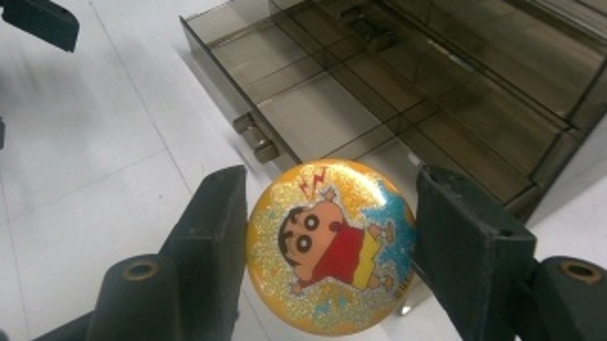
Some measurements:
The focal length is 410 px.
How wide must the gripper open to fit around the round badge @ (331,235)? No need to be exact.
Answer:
4 centimeters
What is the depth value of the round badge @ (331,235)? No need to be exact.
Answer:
9 centimeters
